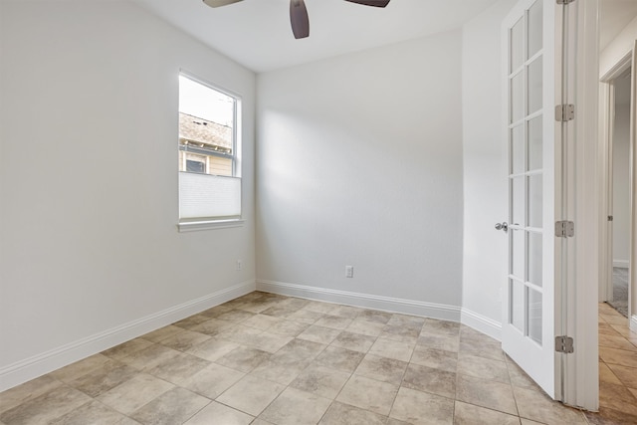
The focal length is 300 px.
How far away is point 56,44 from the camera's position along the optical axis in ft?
6.49

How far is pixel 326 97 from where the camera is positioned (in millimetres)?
3359

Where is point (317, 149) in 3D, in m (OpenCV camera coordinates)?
(-0.02, -0.71, 3.42)

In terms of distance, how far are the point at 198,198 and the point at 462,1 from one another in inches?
115

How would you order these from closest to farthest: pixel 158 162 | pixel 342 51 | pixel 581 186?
pixel 581 186
pixel 158 162
pixel 342 51

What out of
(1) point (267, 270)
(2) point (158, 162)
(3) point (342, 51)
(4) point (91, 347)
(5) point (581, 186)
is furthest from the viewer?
(1) point (267, 270)

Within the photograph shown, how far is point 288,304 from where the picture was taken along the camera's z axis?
3.34m

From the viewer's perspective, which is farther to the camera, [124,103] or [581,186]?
[124,103]

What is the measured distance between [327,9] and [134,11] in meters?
1.57

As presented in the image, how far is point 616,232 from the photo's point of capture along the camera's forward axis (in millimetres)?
5160

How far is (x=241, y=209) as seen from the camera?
3.63 meters

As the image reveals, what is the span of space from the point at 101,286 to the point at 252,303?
1.49 metres

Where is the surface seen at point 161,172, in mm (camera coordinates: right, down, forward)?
(-1410, -358, 2709)

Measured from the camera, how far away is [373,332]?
2594 millimetres

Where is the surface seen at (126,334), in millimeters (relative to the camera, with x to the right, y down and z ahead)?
(-1538, 983, 2418)

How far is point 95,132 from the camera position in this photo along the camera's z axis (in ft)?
7.22

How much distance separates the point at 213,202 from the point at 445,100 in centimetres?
255

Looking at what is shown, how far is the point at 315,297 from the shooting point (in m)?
3.47

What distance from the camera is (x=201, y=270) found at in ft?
10.2

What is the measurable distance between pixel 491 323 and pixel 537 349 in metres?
0.72

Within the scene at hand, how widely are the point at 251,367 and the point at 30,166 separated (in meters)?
1.89

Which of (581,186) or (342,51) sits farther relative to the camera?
(342,51)

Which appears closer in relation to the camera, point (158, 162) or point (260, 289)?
point (158, 162)
